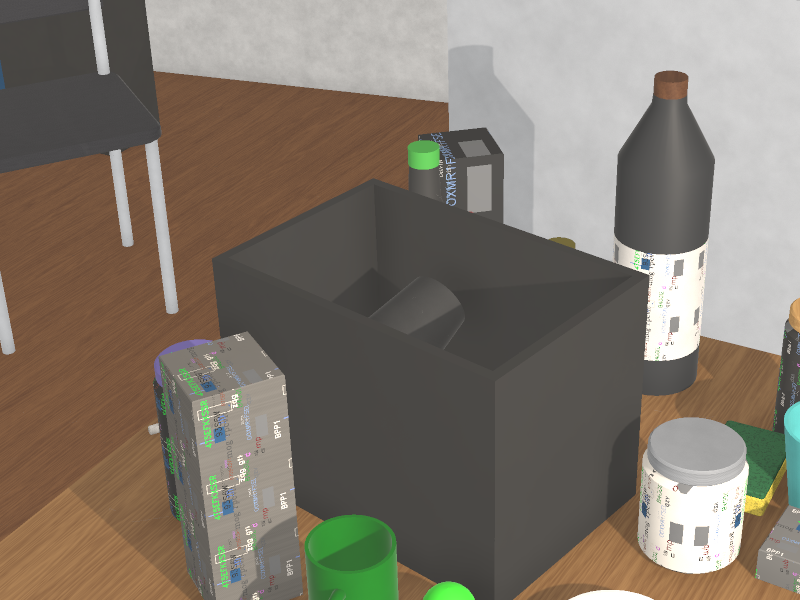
> From where this photo was taken, how far away is the box seen at (233, 469)?
A: 0.6 m B: 1.1 m
B
> From where this photo was taken, how far away is the jar seen at (693, 495)?
A: 0.5 m B: 1.1 m
B
> From where this photo was taken, how far away is the bottle seen at (667, 229)?
A: 2.5 m B: 1.3 m
B
> From where this photo was taken, how far away is the surface at (627, 205)?
A: 1.3 m B: 5.7 m C: 2.7 m D: 12.0 m
A
> From where this photo was taken, how far away is the surface at (160, 335)?
A: 3.3 m B: 1.7 m C: 6.4 m D: 0.8 m
A
